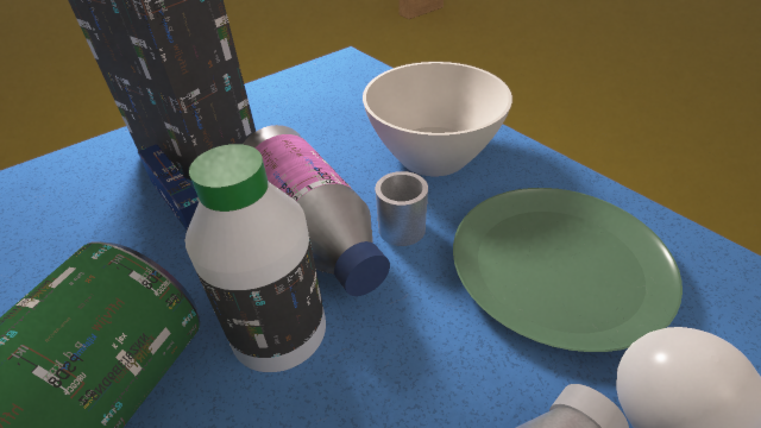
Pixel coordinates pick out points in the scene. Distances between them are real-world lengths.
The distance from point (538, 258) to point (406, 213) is 91 mm.
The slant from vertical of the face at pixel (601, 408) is 83 degrees.
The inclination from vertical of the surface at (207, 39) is 0 degrees.
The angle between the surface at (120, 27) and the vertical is 0 degrees.
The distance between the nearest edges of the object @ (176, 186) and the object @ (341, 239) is 31 mm.
